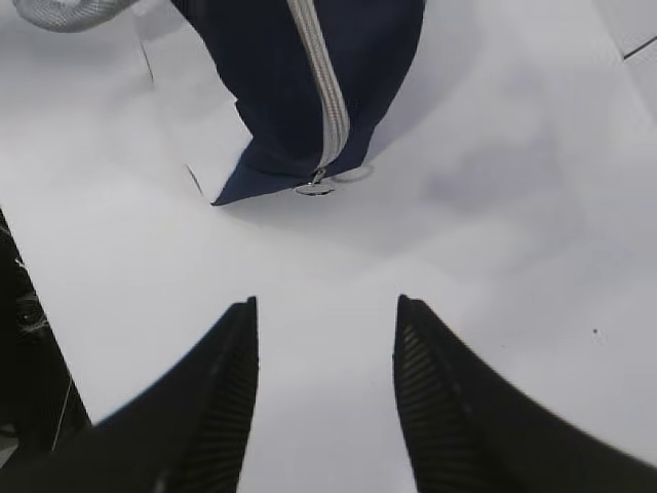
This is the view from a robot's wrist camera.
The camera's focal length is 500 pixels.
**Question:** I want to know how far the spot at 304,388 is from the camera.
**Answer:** Roughly 16.0 inches from the viewpoint.

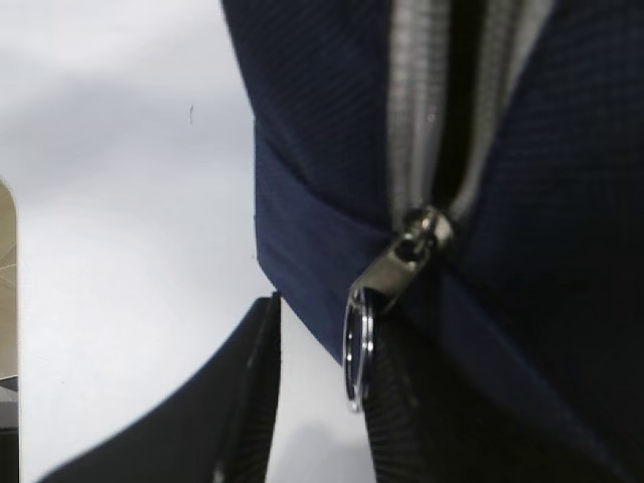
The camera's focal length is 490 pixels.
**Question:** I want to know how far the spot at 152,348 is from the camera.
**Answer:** Roughly 7.5 inches from the viewpoint.

